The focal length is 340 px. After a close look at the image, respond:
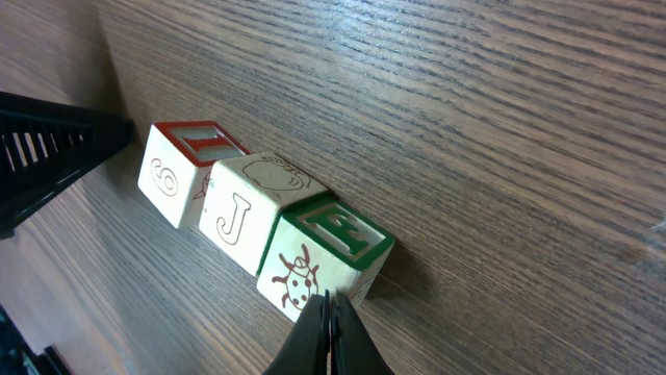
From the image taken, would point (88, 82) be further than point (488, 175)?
Yes

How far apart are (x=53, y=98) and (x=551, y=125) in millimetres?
294

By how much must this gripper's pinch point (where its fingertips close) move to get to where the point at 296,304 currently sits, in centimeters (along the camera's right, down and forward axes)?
(-1.0, 0.2, 1.0)

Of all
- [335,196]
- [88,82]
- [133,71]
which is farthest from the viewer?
[88,82]

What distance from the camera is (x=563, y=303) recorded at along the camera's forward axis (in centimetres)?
9.3

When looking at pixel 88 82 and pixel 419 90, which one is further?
pixel 88 82

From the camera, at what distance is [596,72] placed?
0.080m

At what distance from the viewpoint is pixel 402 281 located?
11.8cm

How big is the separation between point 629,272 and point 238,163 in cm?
11.5

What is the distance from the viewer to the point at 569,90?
0.084 m

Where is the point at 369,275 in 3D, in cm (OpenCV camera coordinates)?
(1.3, 2.8, 10.8)

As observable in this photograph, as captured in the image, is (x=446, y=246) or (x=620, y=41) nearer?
(x=620, y=41)

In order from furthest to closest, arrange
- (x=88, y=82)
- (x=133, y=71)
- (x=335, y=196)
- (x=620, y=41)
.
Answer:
(x=88, y=82) → (x=133, y=71) → (x=335, y=196) → (x=620, y=41)

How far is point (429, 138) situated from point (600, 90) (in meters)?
0.043

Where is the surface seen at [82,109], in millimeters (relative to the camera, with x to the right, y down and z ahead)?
(-129, -40, 174)

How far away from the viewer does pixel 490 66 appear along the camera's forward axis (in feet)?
0.301

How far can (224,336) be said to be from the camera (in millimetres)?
179

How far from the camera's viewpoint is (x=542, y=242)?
0.304ft

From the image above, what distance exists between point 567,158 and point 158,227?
195 millimetres

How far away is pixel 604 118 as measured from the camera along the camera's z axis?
0.266ft

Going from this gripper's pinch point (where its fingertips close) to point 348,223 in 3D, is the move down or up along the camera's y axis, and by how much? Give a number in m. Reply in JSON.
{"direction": "up", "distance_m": 0.022}

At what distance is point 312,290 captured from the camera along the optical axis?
0.101 m

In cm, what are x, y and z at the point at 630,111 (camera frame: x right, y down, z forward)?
(7.0, -1.7, 7.8)

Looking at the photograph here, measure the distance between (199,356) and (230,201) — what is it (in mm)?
135

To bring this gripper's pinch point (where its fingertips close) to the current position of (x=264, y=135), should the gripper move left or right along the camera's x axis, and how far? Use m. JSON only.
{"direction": "left", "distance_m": 0.026}

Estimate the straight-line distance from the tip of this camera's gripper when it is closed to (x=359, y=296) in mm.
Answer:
20

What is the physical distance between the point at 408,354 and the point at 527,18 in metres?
0.112
